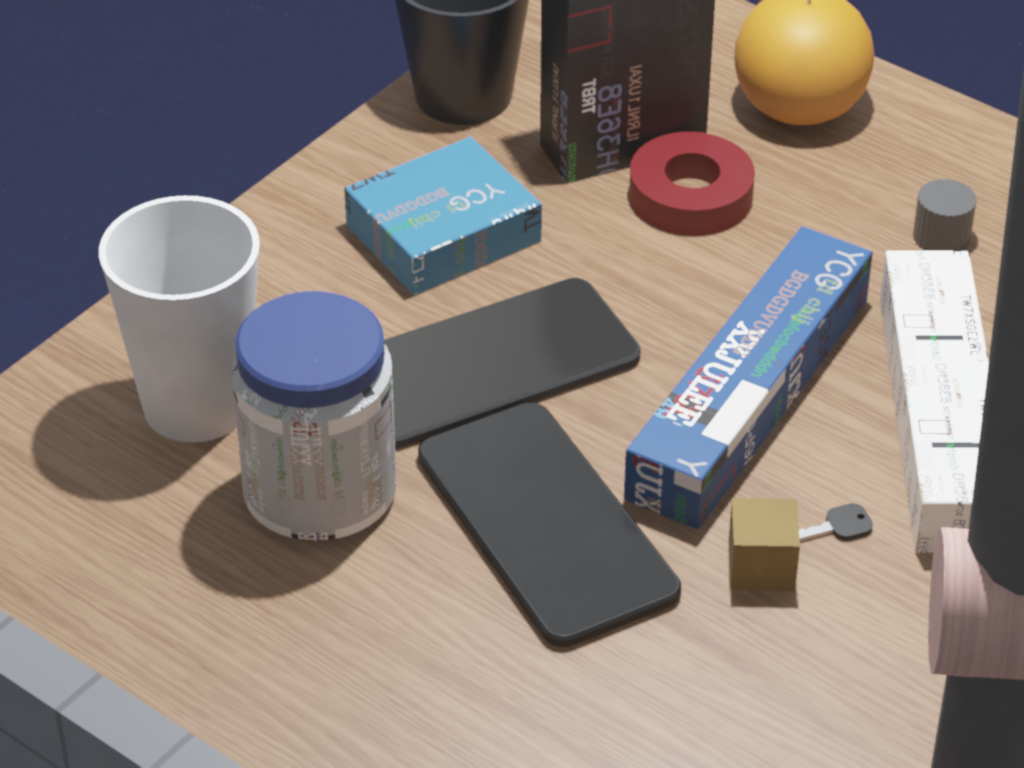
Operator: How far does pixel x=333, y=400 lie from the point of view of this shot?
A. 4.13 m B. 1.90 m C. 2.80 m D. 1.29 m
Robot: D.
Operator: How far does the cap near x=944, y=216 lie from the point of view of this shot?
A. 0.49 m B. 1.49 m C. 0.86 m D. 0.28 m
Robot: B.
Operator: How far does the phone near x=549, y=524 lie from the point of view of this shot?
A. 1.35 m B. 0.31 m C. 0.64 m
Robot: A.
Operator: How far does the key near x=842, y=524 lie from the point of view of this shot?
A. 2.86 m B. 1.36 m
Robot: B.
